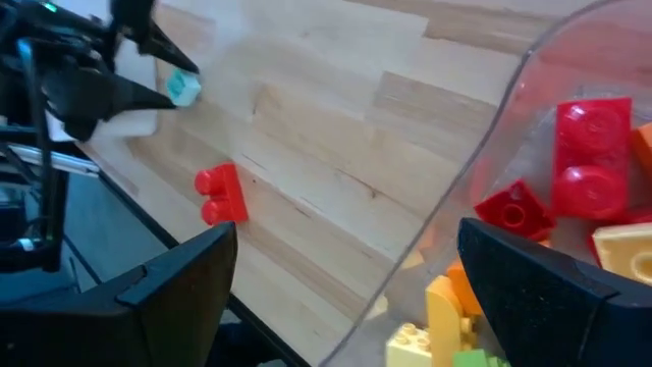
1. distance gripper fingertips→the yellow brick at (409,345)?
The gap between the jaw tips and the yellow brick at (409,345) is about 158 mm.
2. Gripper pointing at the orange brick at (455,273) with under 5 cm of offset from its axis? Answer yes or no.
no
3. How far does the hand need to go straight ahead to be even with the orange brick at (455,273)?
To be level with the orange brick at (455,273), the gripper must still advance 85 mm.
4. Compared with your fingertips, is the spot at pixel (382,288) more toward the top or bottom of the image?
The spot at pixel (382,288) is nearer the bottom of the image than the fingertips.
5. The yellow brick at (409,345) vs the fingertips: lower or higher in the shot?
The yellow brick at (409,345) is lower in the shot.
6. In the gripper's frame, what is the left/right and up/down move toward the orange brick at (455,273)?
In the end effector's frame, pointing the fingers straight at the orange brick at (455,273) calls for a shift of 74 mm right and 76 mm down.
